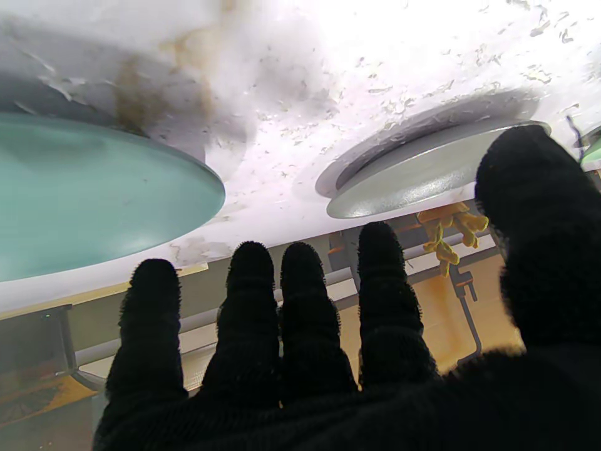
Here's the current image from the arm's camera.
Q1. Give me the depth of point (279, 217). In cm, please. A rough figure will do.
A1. Close to 33 cm.

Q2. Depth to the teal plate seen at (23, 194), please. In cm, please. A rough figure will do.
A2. Approximately 14 cm.

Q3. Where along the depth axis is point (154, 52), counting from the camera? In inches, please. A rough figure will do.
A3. I'd estimate 4 in.

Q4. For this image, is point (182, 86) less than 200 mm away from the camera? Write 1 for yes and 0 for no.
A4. 1

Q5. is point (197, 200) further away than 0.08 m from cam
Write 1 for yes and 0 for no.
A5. 1

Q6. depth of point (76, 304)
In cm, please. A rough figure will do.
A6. 46 cm, roughly.

